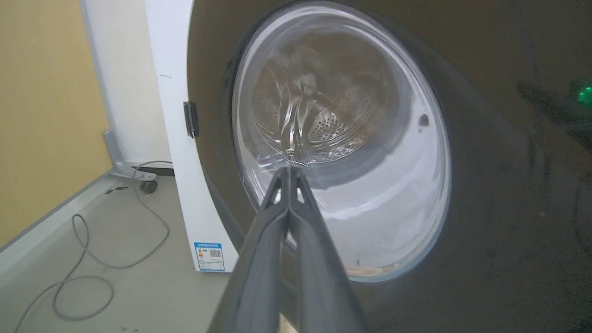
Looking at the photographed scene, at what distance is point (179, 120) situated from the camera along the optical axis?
0.422m

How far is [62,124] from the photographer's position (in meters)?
0.748

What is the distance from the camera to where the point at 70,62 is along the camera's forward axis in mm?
745

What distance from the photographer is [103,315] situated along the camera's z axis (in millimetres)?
532

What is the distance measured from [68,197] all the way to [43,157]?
0.587 ft

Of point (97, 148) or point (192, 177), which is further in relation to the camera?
point (97, 148)

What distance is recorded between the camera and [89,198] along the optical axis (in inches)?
35.44

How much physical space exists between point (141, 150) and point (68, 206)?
0.344 meters

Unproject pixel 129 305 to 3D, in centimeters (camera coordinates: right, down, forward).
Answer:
(-41.7, 36.9, 56.1)

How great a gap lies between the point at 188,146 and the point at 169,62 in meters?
0.156

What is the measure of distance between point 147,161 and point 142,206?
0.859ft

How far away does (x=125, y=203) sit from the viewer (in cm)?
91.5

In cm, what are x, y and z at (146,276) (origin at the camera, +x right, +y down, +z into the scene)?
(-41.7, 33.1, 63.3)

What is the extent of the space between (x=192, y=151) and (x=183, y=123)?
0.060 metres

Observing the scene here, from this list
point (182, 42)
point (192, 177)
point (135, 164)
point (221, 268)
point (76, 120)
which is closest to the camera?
point (182, 42)

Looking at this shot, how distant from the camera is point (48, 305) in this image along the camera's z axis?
0.538 metres

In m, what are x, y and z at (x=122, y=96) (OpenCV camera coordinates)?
(-0.708, -0.268, 0.925)

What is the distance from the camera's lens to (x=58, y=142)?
2.425ft

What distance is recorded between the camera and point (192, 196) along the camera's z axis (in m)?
0.505

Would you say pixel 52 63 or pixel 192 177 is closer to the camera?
pixel 192 177

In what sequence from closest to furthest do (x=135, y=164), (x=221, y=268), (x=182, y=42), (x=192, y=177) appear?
(x=182, y=42)
(x=192, y=177)
(x=221, y=268)
(x=135, y=164)

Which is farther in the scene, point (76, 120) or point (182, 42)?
point (76, 120)

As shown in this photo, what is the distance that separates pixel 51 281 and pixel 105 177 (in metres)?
0.492
